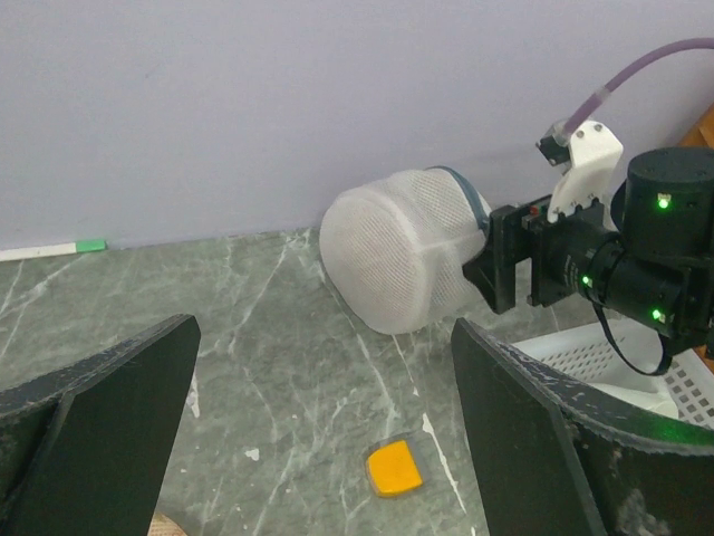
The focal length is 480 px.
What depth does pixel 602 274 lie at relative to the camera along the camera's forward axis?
354 millimetres

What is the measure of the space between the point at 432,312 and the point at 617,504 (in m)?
0.423

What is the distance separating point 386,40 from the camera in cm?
47.3

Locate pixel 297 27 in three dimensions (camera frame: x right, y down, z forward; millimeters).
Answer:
(-54, -218, 435)

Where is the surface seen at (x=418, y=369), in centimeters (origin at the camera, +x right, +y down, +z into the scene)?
(6.8, 11.2, 53.6)

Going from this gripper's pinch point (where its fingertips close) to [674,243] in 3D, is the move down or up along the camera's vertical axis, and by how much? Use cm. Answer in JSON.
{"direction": "up", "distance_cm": 3.3}

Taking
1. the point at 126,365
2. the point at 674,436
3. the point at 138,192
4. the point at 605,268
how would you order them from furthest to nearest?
the point at 138,192, the point at 605,268, the point at 126,365, the point at 674,436

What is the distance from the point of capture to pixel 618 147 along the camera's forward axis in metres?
0.355

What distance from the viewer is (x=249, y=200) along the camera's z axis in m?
0.573

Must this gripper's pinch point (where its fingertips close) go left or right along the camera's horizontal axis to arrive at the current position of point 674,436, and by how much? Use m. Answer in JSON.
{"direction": "right", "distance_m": 0.053}

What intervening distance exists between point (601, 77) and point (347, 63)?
13.22 inches

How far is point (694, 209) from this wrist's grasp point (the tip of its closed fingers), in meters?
0.251

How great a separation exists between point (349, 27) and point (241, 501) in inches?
17.47

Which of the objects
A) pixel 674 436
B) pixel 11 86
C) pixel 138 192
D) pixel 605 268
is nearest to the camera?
pixel 674 436

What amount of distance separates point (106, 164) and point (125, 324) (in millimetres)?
166

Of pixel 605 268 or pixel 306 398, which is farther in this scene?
pixel 306 398

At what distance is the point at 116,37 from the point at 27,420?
16.43 inches

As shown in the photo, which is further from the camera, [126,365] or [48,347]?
[48,347]

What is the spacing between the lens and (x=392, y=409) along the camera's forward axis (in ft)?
1.645

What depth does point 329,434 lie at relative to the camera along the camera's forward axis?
1.550 ft

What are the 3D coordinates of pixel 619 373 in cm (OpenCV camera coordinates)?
(28.8, 11.6, 53.2)

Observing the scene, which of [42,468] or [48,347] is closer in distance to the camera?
[42,468]

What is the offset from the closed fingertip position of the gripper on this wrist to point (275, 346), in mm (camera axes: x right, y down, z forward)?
(-78, 67, 369)

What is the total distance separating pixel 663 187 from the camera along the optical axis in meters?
0.285

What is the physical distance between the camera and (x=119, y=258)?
54.7 cm

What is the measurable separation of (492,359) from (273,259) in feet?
1.629

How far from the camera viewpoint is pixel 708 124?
669 mm
